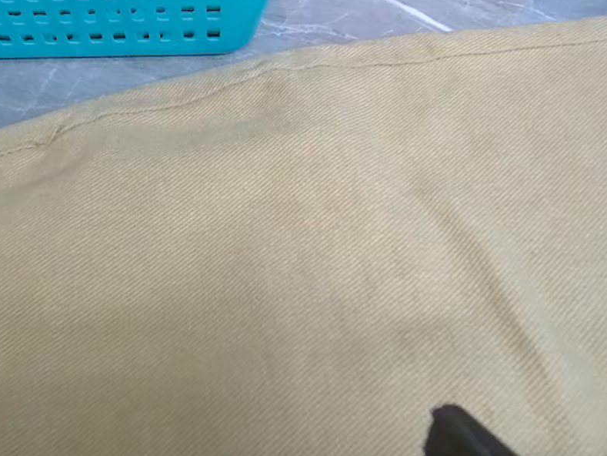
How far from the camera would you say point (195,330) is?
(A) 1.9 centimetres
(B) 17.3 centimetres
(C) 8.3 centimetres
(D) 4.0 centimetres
B
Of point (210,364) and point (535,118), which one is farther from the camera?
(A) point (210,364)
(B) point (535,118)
B
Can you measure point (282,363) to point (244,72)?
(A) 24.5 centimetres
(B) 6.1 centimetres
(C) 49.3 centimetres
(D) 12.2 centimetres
D
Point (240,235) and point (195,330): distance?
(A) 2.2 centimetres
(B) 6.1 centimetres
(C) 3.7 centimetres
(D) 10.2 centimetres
C
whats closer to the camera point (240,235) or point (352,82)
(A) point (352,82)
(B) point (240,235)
B
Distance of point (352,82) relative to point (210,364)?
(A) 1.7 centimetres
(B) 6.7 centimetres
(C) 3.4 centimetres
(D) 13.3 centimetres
D
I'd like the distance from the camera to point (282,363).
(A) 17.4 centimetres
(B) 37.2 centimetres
A
